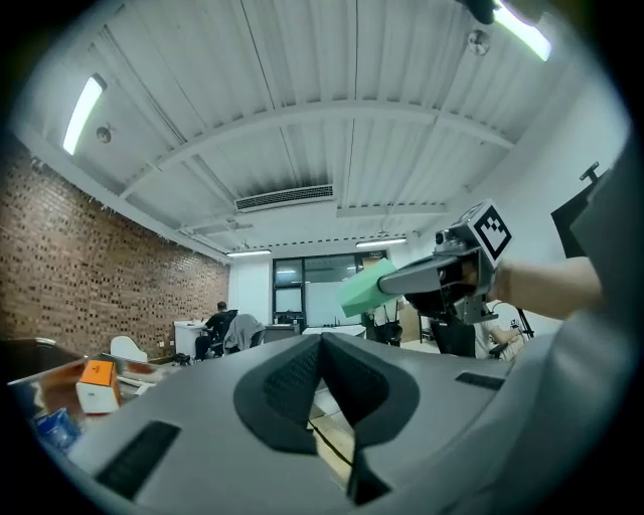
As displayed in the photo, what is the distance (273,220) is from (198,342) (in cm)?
365.8

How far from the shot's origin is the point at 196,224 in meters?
3.03

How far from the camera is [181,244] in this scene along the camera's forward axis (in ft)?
11.29

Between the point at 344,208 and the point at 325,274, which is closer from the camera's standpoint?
the point at 344,208

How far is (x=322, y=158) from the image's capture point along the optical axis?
7.577ft

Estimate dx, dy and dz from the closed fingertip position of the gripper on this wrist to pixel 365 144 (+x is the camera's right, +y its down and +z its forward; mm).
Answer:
(644, -1777, 1928)

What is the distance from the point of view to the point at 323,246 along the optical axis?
5.59 metres

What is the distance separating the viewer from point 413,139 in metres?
1.87

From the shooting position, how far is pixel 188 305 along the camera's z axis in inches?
137.14

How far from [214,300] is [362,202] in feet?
18.79

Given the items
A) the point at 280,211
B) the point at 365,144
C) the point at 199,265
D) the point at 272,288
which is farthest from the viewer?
the point at 272,288

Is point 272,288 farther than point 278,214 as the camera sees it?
Yes

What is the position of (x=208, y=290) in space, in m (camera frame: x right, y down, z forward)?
(-3.927, 1.226, 4.412)

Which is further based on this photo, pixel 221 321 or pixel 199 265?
pixel 199 265

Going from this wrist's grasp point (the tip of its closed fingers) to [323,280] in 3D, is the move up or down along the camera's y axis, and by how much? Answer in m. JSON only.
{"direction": "down", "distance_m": 0.894}

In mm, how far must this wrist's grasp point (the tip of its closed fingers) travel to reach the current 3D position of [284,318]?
5855

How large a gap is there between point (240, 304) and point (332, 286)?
3.55m

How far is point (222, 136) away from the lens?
1394mm

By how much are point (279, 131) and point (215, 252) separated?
15.029 ft

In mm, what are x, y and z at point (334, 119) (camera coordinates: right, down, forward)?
(142, -1825, 1653)

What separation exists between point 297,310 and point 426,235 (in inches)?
203.21

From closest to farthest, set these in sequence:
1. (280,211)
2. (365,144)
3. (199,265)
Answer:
(365,144) → (280,211) → (199,265)

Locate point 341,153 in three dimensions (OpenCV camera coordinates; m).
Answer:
(0.286, -1.648, 2.211)

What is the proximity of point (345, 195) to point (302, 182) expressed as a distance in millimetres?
996

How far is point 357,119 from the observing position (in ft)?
5.42

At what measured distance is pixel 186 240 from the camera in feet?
11.40

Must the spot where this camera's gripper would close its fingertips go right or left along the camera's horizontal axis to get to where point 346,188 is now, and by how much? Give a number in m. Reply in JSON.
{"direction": "right", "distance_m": 0.462}
